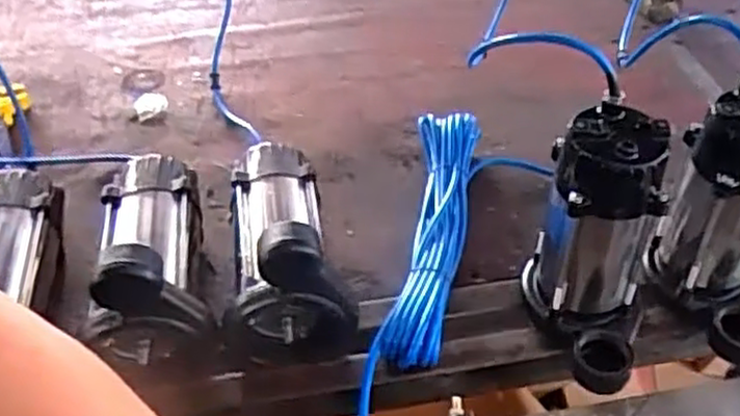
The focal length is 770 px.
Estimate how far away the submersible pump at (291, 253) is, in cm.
77.0
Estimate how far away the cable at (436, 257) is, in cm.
85.1
